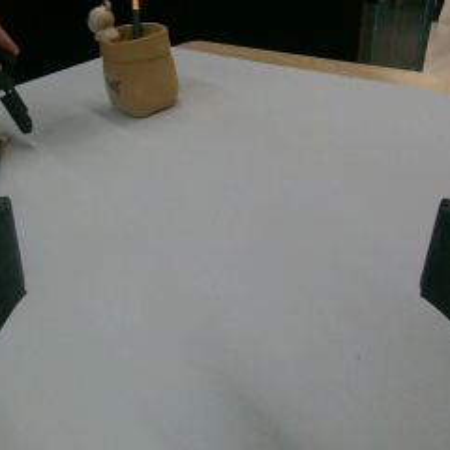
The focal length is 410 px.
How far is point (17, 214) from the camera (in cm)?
30.8
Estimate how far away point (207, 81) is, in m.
0.492
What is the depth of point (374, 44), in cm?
152.5
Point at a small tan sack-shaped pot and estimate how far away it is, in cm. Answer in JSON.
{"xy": [141, 79], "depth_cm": 40.2}
